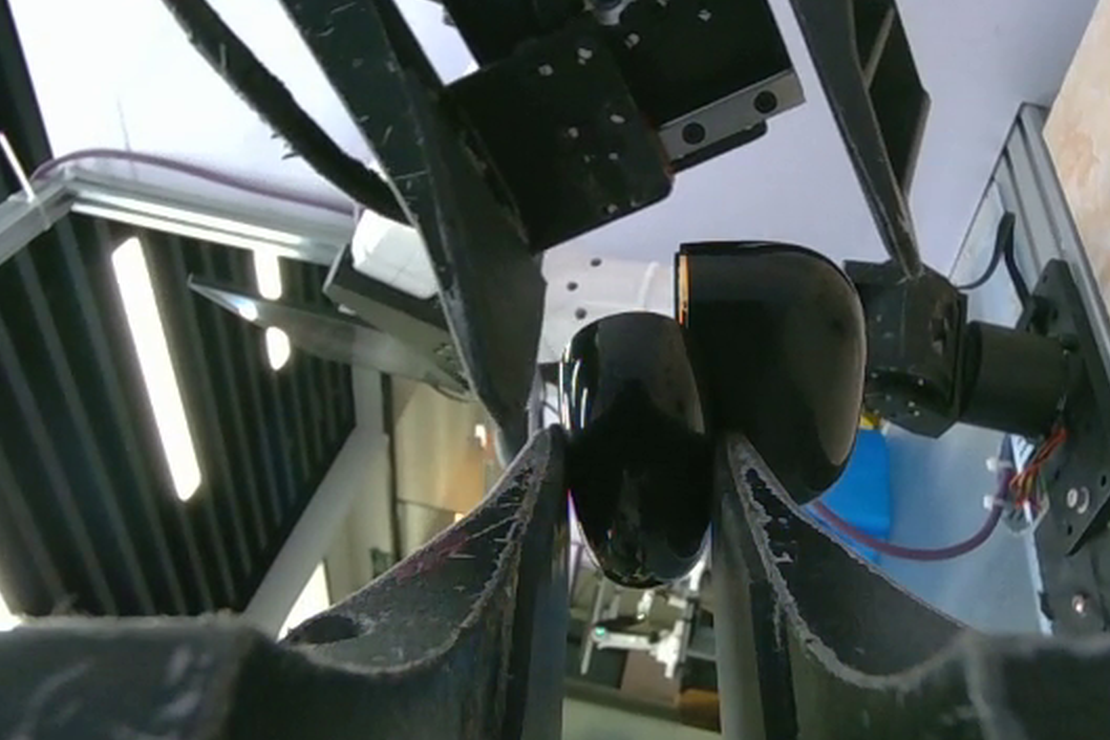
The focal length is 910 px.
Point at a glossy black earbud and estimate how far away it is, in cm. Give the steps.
Pixel: (630, 401)
Endpoints: (626, 313), (650, 584)
Apparent size = √((650 − 626)² + (584 − 313)²) = 272 px
Real size ≈ 4.0 cm
Depth = focal length × real size / apparent size = 910 × 4.0 / 272 = 13.4 cm
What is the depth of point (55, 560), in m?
2.910
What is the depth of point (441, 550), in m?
0.094
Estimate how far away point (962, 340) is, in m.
0.528
